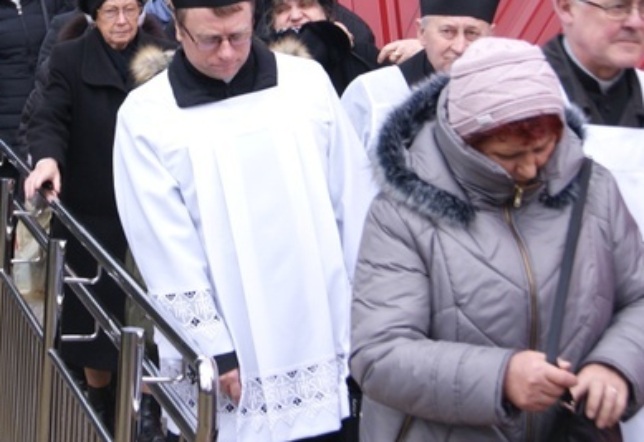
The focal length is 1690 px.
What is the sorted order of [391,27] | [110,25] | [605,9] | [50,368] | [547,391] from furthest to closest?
[391,27] > [110,25] > [50,368] > [605,9] > [547,391]

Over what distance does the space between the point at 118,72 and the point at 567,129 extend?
2778 mm

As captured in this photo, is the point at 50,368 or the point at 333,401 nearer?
the point at 333,401

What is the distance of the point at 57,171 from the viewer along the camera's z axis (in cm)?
502

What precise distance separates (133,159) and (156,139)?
0.23 feet

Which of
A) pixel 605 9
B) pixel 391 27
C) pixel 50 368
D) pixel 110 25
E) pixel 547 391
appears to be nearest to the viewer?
pixel 547 391

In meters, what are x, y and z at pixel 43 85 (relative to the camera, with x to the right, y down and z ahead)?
(-0.98, -0.48, 5.87)

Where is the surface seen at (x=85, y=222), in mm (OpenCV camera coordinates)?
(-826, 7, 5858)

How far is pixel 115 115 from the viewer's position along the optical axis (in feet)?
18.7

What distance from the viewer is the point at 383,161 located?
3.19 meters

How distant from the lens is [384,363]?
3004 mm

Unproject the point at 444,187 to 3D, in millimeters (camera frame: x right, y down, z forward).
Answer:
(223, -61, 3098)

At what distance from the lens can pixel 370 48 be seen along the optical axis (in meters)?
5.84

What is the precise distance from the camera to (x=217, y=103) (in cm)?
387

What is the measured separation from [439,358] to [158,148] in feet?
3.68

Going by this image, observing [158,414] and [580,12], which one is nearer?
[580,12]

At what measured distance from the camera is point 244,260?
12.4ft

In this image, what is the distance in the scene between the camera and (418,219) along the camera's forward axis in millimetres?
3085

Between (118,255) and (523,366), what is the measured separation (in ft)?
10.5

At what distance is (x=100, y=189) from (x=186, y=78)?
1.93 m

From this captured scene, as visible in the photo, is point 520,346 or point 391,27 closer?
point 520,346

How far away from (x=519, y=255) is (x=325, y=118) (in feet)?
3.27

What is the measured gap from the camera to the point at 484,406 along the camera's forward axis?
2906mm
